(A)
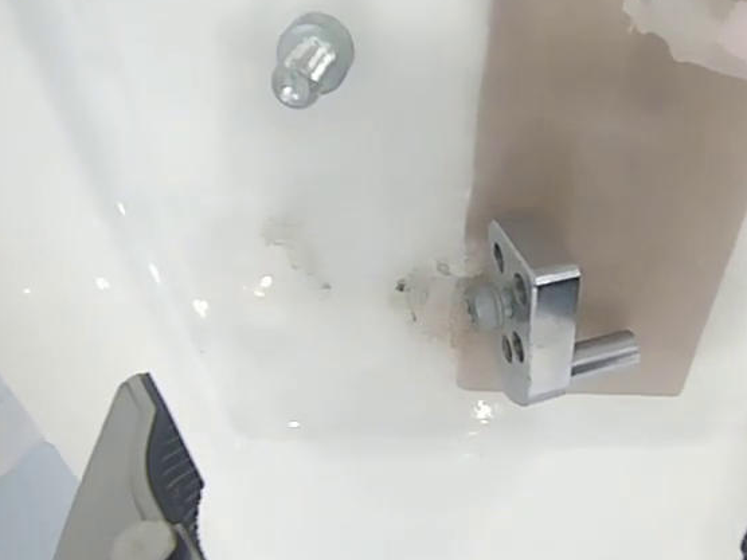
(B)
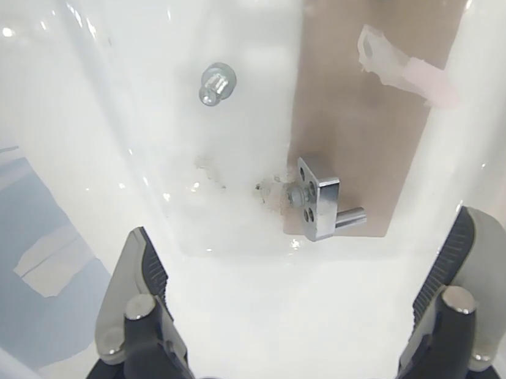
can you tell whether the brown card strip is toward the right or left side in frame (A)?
Right

